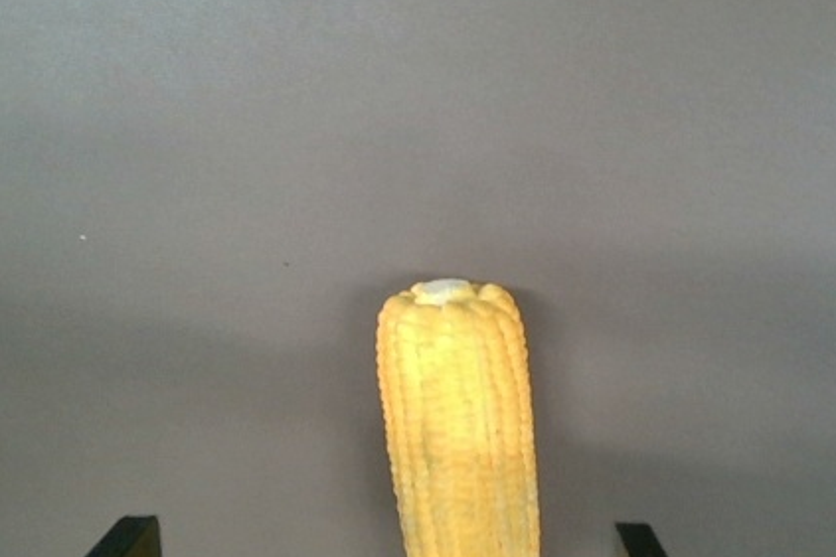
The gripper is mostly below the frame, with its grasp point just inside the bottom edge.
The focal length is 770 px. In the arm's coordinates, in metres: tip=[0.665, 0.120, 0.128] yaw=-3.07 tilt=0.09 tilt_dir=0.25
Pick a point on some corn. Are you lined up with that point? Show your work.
Corn: at (453, 382)
Spot straight below the gripper: (431, 410)
Gap right in the picture ≈ 0.008 m
Gap up in the picture ≈ 0.009 m
Picture right, in the arm's axes = (cos(yaw), sin(yaw)) = (cos(-3.07), sin(-3.07)) = (-0.997, -0.072)
Picture up, in the arm's axes = (-sin(yaw), cos(yaw)) = (0.072, -0.997)
Move = gap right · picture right + gap up · picture up = 0.008 · (-0.997, -0.072) + 0.009 · (0.072, -0.997) = (-0.007, -0.010) m
Target = tip + move = (0.665, 0.120) + (-0.007, -0.010) = (0.658, 0.110) m
Distance to move = √((-0.007)² + (-0.010)²) = 0.012 m
Lined up (within 0.02 m)? 0.012 < 0.02, so yes
